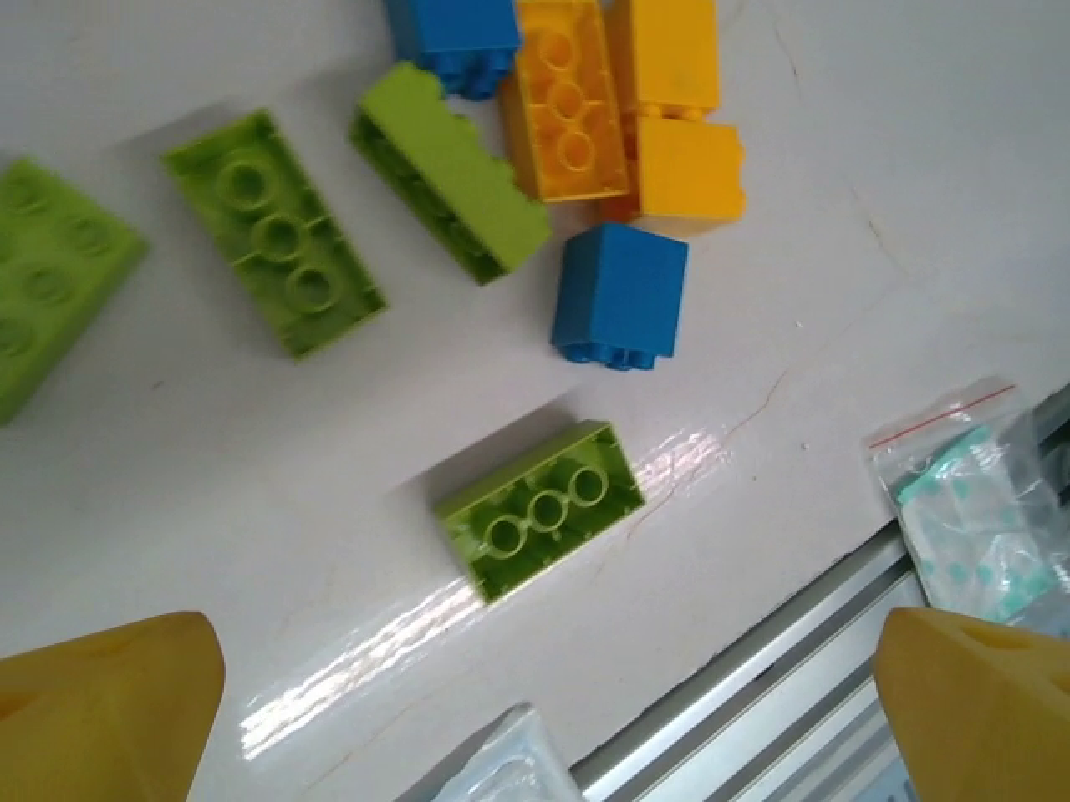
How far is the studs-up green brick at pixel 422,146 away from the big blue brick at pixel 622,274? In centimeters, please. 7.1 cm.
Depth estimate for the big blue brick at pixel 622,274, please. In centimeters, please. 20.6 cm.
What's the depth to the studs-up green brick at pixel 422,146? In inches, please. 7.2 in.
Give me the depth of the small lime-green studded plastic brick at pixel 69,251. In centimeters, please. 16.5 cm.
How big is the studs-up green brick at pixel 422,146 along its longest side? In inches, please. 2.5 in.
